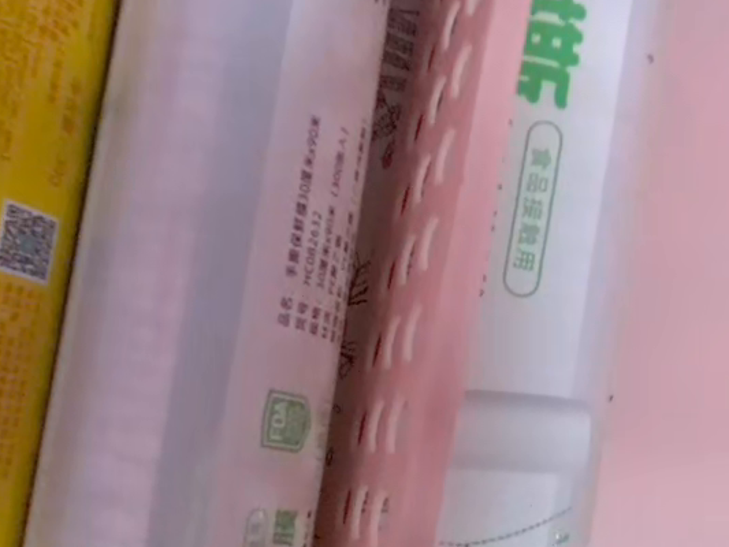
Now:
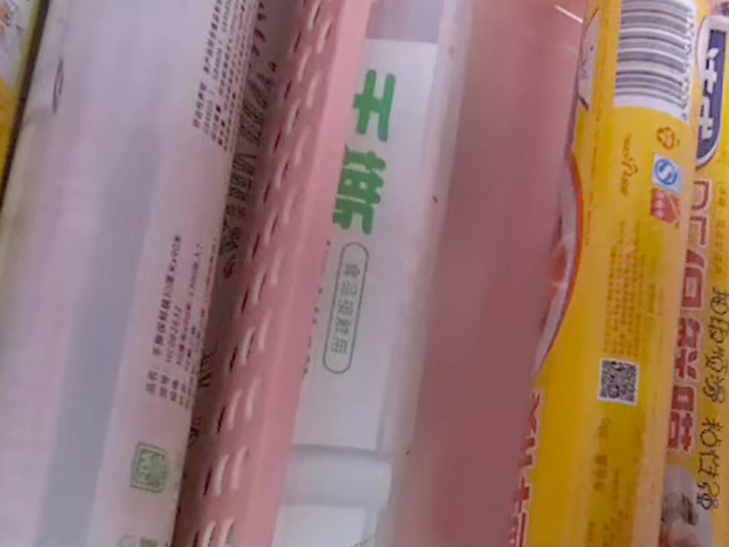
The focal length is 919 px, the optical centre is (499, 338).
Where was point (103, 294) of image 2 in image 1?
[223, 198]
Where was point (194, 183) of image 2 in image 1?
[336, 48]
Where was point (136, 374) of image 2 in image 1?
[265, 301]
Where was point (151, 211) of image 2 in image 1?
[280, 86]
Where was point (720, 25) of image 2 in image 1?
out of view
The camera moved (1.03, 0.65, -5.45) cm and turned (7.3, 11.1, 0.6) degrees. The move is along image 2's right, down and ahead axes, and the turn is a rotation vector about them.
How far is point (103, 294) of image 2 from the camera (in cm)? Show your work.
Match in image 1: (223, 198)
Lens distortion: small, but non-square pixels can throw off triangulation
Estimated depth: about 19.5 cm
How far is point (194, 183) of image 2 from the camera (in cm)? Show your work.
Match in image 1: (336, 48)
Lens distortion: small, but non-square pixels can throw off triangulation
Estimated depth: about 21.0 cm
